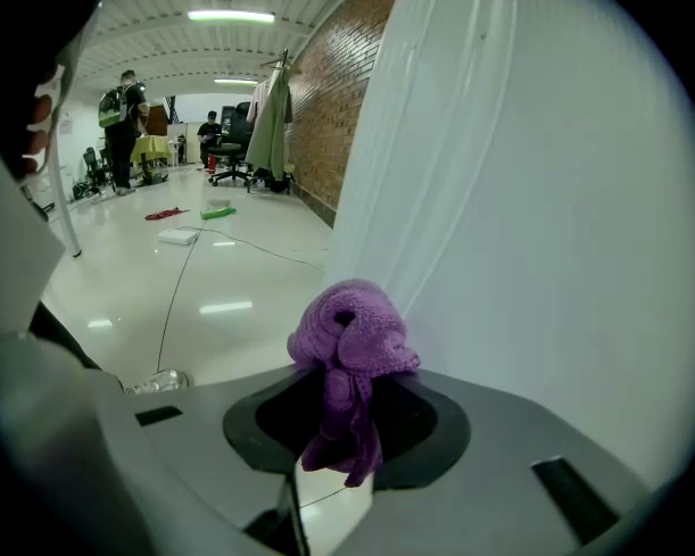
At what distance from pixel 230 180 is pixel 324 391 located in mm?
2830

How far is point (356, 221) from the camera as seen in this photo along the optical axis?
0.120 meters

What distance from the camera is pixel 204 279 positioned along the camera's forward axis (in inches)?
19.34

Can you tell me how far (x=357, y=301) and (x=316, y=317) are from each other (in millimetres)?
28

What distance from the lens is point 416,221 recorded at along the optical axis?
7.9cm

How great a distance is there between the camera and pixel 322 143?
1.159 metres

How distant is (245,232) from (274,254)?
284 mm

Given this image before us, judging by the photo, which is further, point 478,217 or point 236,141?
point 236,141

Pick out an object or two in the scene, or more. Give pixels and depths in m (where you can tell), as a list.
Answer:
- white sink cabinet (527, 212)
- cloth (352, 333): 0.092 m

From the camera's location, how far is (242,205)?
47.10 inches

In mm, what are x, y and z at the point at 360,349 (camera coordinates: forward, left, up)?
(89, -7, -39)

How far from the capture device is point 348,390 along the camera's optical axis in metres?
0.095

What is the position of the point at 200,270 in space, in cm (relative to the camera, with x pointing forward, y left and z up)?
(52.0, 54.1, 3.0)

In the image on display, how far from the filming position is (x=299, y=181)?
1.652 m

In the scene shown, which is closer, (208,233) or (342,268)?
(342,268)

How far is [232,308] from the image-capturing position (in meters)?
0.438

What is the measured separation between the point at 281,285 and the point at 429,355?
1.838ft

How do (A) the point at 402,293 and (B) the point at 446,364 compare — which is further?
(A) the point at 402,293
